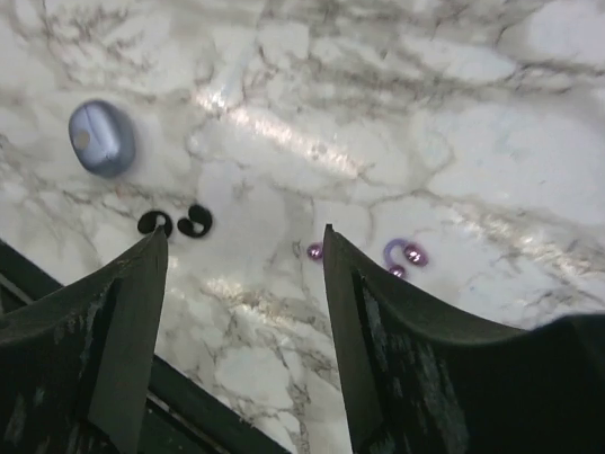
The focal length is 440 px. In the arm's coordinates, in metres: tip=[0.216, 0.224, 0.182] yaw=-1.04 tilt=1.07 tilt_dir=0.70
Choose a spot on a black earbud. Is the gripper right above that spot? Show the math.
Black earbud: at (199, 216)
Going straight down, the gripper lands at: (323, 253)
Offset right in the image: about -0.089 m
Offset up in the image: about 0.028 m
Image right, in the arm's axes = (cos(yaw), sin(yaw)) = (cos(-1.04), sin(-1.04)) = (0.506, -0.862)
Image up, in the arm's axes = (-sin(yaw), cos(yaw)) = (0.862, 0.506)
Move = offset right * image right + offset up * image up = -0.089 * (0.506, -0.862) + 0.028 * (0.862, 0.506) = (-0.021, 0.091) m
Goal = tip + move = (0.216, 0.224) + (-0.021, 0.091) = (0.195, 0.315) m
Distance to move = sqrt((-0.021)^2 + 0.091^2) = 0.093 m
Lined up (within 0.02 m)? 0.093 >= 0.02, so no
